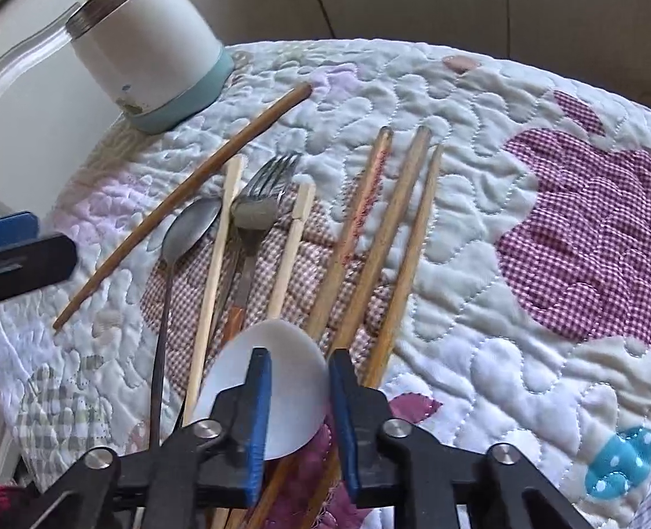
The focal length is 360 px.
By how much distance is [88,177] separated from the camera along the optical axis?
10.53 inches

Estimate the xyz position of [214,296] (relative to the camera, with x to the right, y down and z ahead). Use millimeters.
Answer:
(-53, 15, 164)

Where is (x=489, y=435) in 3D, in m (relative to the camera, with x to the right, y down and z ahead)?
(0.061, 0.061, 0.109)

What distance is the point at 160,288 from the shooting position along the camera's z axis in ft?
0.59

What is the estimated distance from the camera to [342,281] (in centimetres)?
15.2

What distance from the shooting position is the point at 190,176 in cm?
21.2

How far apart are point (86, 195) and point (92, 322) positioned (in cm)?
13.0

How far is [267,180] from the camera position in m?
0.19

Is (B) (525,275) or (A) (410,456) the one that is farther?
(B) (525,275)

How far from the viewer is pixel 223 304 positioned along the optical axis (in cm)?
16.3

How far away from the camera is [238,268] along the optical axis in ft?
0.56

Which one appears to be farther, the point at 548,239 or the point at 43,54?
the point at 43,54

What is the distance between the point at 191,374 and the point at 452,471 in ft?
0.39

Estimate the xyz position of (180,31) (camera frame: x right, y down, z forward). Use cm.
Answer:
(-10.1, -17.2, 20.4)

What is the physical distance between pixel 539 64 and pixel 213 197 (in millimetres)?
776

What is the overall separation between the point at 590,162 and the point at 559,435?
12.9 cm

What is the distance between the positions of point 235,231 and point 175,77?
0.474 feet

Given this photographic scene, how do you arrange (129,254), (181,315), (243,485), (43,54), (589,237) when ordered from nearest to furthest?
(243,485), (589,237), (181,315), (129,254), (43,54)

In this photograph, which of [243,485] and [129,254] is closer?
[243,485]

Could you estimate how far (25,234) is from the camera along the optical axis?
0.15m

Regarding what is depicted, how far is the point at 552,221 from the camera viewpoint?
0.443 feet

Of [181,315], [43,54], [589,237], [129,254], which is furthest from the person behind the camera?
[43,54]

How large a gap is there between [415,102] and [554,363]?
0.15 m
